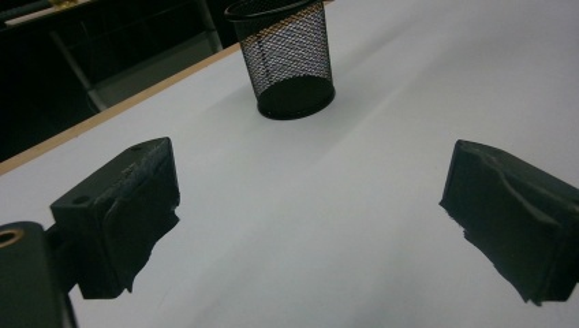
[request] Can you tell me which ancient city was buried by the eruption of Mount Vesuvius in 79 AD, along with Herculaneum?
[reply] Pompeii
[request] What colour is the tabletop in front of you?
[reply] White or light grey
[request] How far away does the spot at column 466, row 66 sit from the point where this was shot? Measure in metres.
[reply] 0.302 meters
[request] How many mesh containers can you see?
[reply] Just one
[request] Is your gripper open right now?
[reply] Yes, my gripper's jaws are spread apart.
[request] how much further back is the spot at column 3, row 122 compared to the spot at column 216, row 94
Measure in metres.
[reply] 0.899 meters
